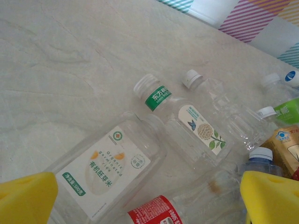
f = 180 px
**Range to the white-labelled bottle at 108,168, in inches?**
8.0 in

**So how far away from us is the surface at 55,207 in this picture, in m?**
0.173 m

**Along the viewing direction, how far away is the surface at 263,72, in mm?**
429 mm

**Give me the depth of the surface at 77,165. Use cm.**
19.3 cm

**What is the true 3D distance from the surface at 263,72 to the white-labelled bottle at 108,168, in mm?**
416 mm

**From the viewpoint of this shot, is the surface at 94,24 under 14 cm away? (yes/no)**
No

